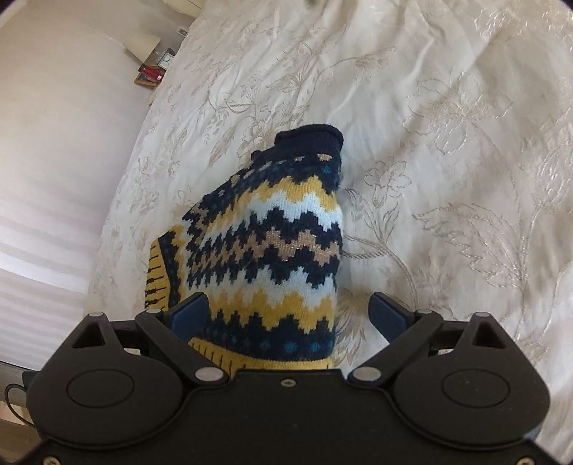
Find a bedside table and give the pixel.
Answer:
(152,96)

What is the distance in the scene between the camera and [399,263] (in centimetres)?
12.9

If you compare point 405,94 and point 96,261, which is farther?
point 96,261

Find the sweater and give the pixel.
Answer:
(271,243)

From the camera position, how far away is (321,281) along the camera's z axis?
13.2 cm

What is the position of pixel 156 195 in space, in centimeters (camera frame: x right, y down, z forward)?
(-21.9, -6.9, 39.3)

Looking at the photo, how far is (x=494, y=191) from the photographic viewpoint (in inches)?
4.07

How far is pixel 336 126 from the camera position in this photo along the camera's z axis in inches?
7.37

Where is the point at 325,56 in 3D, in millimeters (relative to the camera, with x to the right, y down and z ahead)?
(35, -180, 219)

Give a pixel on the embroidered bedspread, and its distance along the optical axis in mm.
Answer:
(447,161), 125 mm

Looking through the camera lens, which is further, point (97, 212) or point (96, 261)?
point (97, 212)

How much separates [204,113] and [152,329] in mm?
385

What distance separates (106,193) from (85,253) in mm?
326

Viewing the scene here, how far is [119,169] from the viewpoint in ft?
3.864

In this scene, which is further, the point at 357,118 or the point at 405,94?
the point at 357,118

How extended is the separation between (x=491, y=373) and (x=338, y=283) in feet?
0.359

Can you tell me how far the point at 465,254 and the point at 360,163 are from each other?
0.090 m

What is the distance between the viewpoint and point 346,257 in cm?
15.4

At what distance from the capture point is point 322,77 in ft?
0.701

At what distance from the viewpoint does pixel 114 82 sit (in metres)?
1.100
